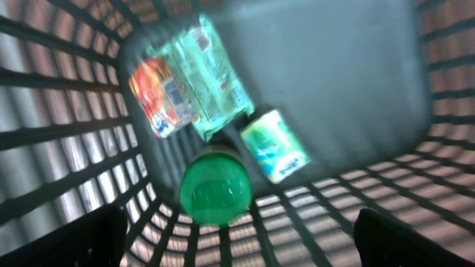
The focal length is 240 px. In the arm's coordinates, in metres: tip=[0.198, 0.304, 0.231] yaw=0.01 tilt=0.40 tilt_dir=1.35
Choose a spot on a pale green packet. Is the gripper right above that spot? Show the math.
Pale green packet: at (194, 54)
Spot straight below the gripper: (224, 162)
Offset right in the image: about -0.032 m
Offset up in the image: about 0.109 m
Image right, in the arm's axes = (cos(yaw), sin(yaw)) = (cos(0.01), sin(0.01)) = (1.000, 0.010)
Image up, in the arm's axes = (-sin(yaw), cos(yaw)) = (-0.010, 1.000)
Move = offset right * image right + offset up * image up = -0.032 * (1.000, 0.010) + 0.109 * (-0.010, 1.000) = (-0.033, 0.109) m
Goal = tip + move = (0.198, 0.304) + (-0.033, 0.109) = (0.165, 0.413) m
Length of the move = sqrt((-0.033)^2 + 0.109^2) = 0.114 m
Lined up (within 0.02 m)? 0.114 >= 0.02, so no
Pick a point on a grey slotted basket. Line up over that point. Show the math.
Grey slotted basket: at (73, 166)
Spot straight below the gripper: (224, 162)
Offset right in the image: about -0.112 m
Offset up in the image: about 0.003 m
Image right, in the arm's axes = (cos(yaw), sin(yaw)) = (cos(0.01), sin(0.01)) = (1.000, 0.010)
Image up, in the arm's axes = (-sin(yaw), cos(yaw)) = (-0.010, 1.000)
Move = offset right * image right + offset up * image up = -0.112 * (1.000, 0.010) + 0.003 * (-0.010, 1.000) = (-0.112, 0.002) m
Goal = tip + move = (0.198, 0.304) + (-0.112, 0.002) = (0.086, 0.306) m
Length of the move = sqrt((-0.112)^2 + 0.002^2) = 0.112 m
Lined up before moving (within 0.02 m)? 0.112 >= 0.02, so no
